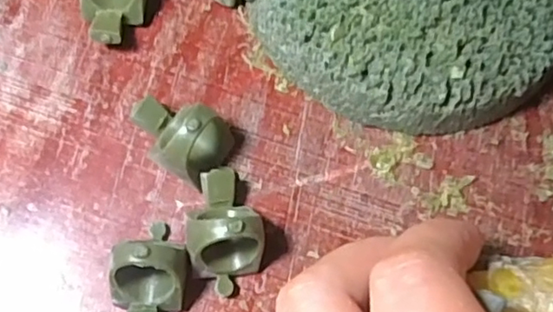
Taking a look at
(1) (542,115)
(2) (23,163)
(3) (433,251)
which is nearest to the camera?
(3) (433,251)

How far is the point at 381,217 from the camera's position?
0.184 meters

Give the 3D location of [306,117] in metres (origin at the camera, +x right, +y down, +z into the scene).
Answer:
(0.009, -0.012, 0.194)

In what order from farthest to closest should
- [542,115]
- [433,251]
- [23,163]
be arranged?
[542,115] > [23,163] > [433,251]

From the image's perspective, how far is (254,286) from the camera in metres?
0.173

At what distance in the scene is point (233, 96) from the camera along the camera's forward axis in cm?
19.4

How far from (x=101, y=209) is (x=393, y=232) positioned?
89mm

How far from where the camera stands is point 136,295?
0.162m

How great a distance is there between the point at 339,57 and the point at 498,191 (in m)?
0.065

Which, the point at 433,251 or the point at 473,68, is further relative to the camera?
the point at 473,68

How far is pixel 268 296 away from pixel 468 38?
0.094 m

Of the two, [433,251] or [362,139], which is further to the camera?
[362,139]

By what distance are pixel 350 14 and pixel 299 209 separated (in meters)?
0.059

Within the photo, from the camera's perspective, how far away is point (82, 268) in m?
0.172

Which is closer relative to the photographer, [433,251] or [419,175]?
[433,251]

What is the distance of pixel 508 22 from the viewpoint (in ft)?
0.613

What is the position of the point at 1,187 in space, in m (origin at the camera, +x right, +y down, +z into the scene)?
(-0.084, 0.009, 0.177)

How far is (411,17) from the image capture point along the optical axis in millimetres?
182

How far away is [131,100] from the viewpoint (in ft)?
0.624

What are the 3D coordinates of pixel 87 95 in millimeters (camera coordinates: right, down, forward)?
(-61, -19, 190)

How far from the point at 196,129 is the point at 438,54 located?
73 mm

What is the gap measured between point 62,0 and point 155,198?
0.076m

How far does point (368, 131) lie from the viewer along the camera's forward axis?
19.3 centimetres
